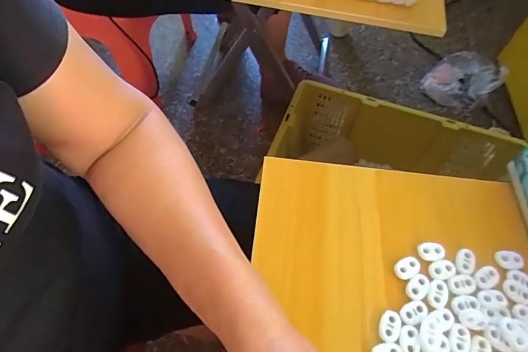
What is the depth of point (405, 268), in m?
0.32
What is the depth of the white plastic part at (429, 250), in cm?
32.7
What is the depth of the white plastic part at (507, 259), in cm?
32.8
